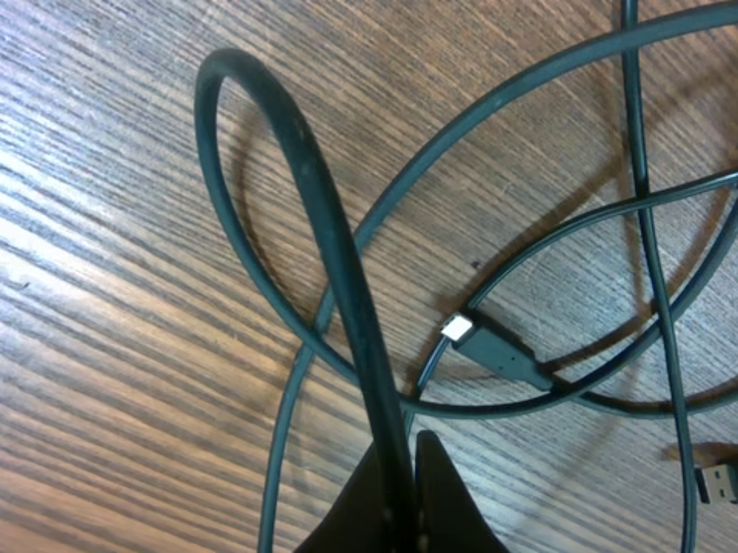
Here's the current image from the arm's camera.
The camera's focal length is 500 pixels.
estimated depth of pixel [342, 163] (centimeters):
12.1
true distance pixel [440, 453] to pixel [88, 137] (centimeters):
10.2
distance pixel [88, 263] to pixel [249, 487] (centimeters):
8.6
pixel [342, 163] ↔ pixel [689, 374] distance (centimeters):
13.1
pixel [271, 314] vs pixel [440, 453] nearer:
pixel [440, 453]
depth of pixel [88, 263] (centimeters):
12.9
